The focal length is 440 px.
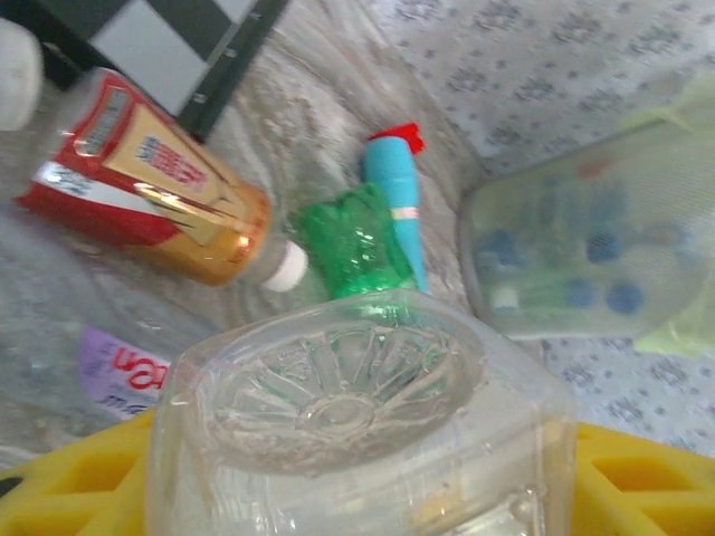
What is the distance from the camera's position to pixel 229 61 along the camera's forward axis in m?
0.235

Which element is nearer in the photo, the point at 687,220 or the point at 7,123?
the point at 7,123

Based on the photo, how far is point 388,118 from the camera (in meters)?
0.442

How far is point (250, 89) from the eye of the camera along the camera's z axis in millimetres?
299

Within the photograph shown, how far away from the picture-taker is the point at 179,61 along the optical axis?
21.0cm

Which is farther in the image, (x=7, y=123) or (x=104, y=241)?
(x=104, y=241)

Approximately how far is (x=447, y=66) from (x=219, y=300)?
1.398 feet

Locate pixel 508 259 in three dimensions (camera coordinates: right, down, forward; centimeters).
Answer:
(16.0, -1.0, 48.0)

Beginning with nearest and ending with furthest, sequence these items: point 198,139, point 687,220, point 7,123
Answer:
point 7,123 < point 198,139 < point 687,220

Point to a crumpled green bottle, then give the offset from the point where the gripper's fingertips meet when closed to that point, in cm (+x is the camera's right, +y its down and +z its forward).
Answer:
(358, 241), offset (-0.5, -5.2, 19.3)

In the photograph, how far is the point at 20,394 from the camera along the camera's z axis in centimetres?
17.2

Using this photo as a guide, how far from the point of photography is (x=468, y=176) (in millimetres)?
585

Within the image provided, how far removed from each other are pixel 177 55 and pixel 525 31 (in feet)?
1.353

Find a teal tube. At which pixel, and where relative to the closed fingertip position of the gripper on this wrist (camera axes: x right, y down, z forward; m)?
[398,195], offset (0.028, -0.095, 0.267)

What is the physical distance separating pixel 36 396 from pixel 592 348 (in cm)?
77.3

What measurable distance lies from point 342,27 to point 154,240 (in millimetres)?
315

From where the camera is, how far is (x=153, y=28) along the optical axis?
0.202 metres

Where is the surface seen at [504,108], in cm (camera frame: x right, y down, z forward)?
(18.8, -21.2, 57.9)

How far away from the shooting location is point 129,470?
0.217ft

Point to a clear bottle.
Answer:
(336, 413)
